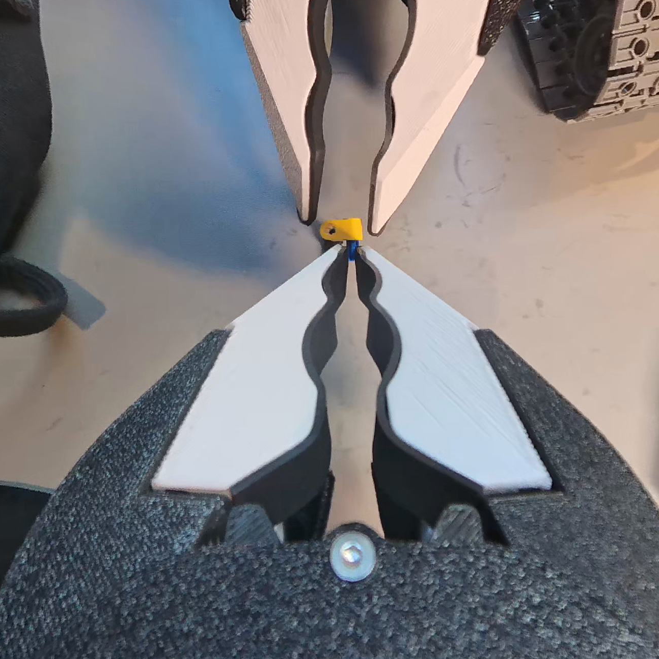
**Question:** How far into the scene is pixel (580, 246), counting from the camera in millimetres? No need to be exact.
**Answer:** 170

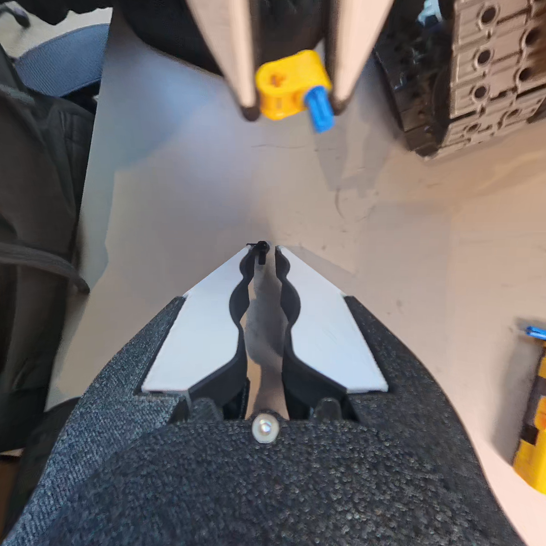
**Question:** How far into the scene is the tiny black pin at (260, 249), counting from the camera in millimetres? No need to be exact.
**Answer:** 161

